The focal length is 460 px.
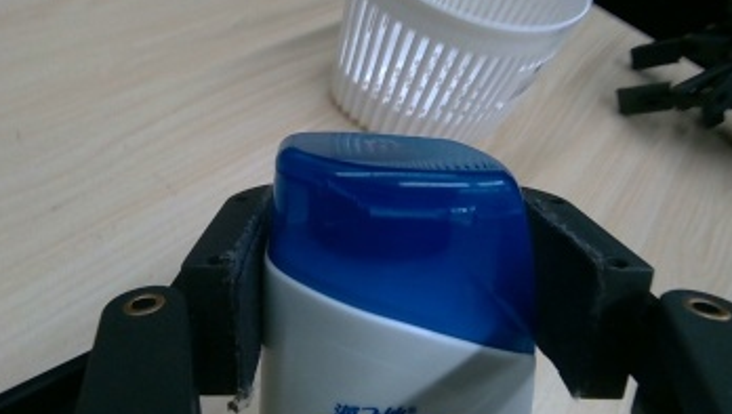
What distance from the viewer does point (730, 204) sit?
1.203 ft

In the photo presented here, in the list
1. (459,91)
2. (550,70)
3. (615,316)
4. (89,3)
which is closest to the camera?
(615,316)

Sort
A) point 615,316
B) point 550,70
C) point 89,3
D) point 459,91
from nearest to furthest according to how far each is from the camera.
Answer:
1. point 615,316
2. point 459,91
3. point 89,3
4. point 550,70

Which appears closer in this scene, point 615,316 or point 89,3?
point 615,316

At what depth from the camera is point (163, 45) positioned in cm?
29.9

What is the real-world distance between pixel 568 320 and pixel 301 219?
4.9cm

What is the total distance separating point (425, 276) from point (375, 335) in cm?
1.3

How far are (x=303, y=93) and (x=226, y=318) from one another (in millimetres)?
258

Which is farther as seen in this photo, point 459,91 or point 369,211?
point 459,91

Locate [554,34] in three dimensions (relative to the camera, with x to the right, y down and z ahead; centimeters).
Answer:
(10.1, -9.2, 24.2)

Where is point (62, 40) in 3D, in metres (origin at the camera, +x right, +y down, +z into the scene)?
(-0.192, -0.105, 0.277)

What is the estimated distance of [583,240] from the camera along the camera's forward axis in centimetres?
7.8

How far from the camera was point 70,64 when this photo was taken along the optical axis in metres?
0.268

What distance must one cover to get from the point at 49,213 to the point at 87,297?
0.162 ft

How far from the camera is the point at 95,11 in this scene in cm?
30.1

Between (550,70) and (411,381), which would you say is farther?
(550,70)

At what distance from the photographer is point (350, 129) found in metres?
0.299

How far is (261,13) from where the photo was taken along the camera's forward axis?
1.150 ft

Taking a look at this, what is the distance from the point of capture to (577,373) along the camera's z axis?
77 millimetres

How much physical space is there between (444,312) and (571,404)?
7.53 inches

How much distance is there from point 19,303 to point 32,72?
14.7 centimetres

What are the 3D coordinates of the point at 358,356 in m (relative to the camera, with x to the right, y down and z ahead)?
(-0.001, 0.024, 0.076)

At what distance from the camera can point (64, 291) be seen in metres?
0.193
